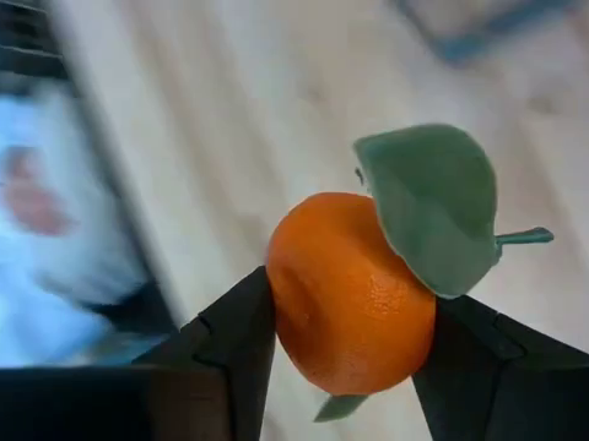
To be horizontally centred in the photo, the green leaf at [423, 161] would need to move left.
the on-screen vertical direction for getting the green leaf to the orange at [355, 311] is down
